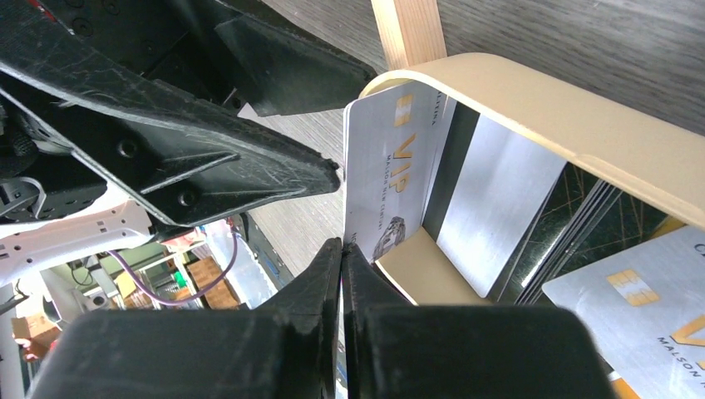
1. Find the distance between the spot at pixel x=489, y=147 and the camera.
13 cm.
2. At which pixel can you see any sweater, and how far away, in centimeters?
Not in the image.
3. Quick one: depth of the white card @ x=387, y=174?
14 cm.
